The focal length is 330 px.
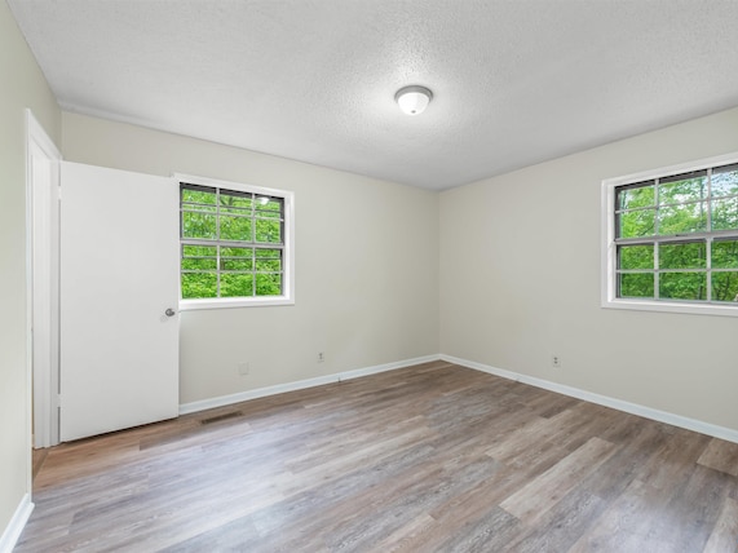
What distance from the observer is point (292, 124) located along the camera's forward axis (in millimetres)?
2911

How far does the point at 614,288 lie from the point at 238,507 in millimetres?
3690

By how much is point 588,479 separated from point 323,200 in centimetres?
352

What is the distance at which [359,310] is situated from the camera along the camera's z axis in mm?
4321

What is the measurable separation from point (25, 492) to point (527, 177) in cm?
490

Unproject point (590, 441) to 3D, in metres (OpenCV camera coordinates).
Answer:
(1.73, 1.29, 2.54)

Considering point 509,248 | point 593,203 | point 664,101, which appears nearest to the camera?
point 664,101

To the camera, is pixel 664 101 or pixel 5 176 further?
pixel 664 101

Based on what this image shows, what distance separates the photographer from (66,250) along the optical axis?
2571mm

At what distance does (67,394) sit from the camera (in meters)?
2.56

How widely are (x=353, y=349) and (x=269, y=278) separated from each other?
1380 millimetres

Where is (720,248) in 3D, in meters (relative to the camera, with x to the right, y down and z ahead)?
(2.96, -0.23, 2.70)

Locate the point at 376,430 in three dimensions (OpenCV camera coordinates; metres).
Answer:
(0.07, 1.28, 2.75)

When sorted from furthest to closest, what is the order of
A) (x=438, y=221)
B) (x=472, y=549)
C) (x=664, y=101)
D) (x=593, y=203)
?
(x=438, y=221)
(x=593, y=203)
(x=664, y=101)
(x=472, y=549)

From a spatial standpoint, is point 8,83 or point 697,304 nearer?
point 8,83

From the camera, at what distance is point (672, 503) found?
184 centimetres

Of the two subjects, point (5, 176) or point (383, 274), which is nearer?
point (5, 176)

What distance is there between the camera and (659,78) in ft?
7.06

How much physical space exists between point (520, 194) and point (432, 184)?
1220 millimetres

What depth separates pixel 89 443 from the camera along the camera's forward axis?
8.45 feet

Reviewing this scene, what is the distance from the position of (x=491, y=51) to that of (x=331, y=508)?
276 cm

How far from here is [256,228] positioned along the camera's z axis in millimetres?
3670

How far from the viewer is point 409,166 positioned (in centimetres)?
396
